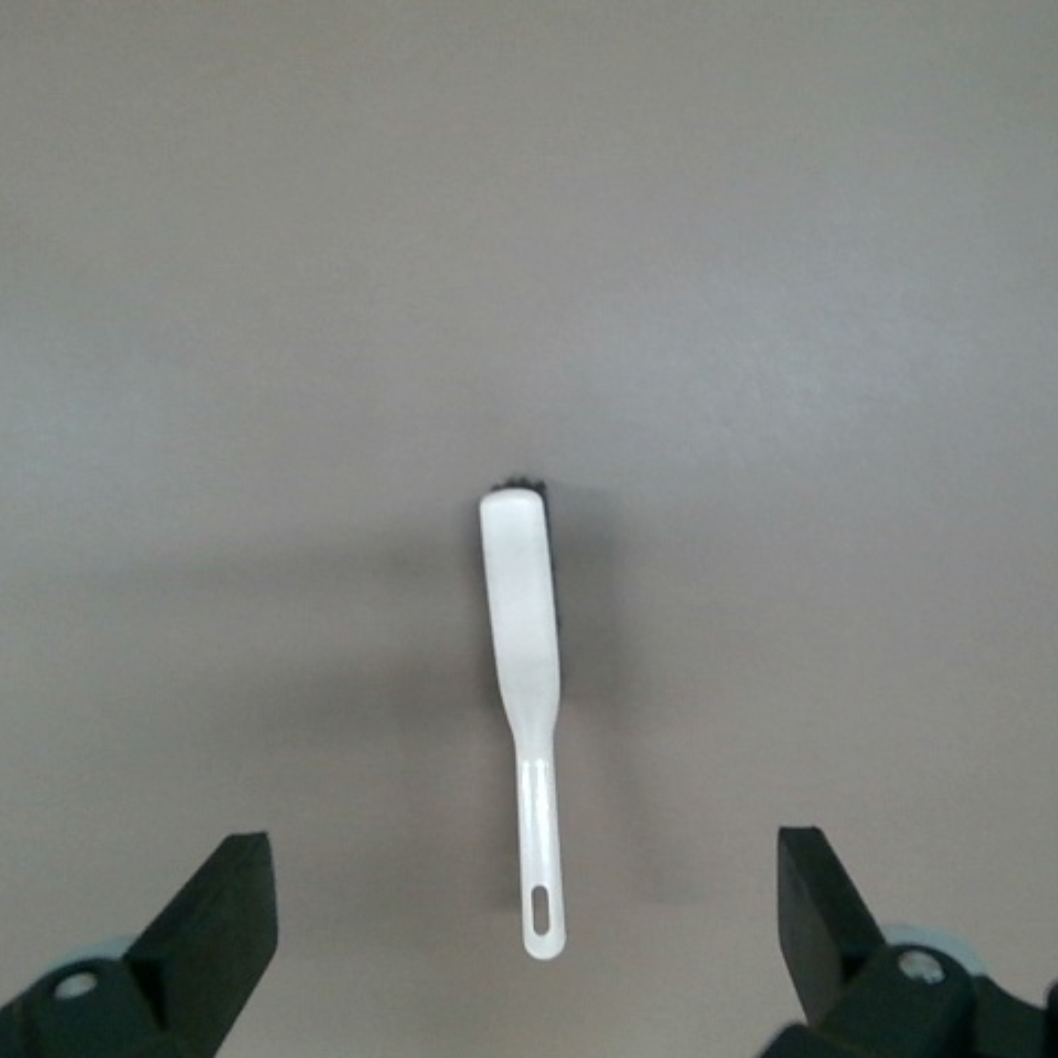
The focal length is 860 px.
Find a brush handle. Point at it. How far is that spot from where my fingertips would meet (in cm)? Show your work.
Where the fingertips would meet: at (526, 843), depth ≈ 16.4 cm
Brush handle: at (541, 858), depth ≈ 50.2 cm
Ahead = object depth − fingertip depth = 50.2 − 16.4 = 33.8 cm
Right of the fingertips ≈ -1.4 cm
Down from the fingertips ≈ 13.3 cm
Straight-line distance = √(ahead² + right² + down²) = √(33.8² + (-1.4)² + 13.3²) = 36.3 cm
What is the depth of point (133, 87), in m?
0.537
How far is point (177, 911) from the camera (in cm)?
14.0
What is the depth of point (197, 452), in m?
0.559
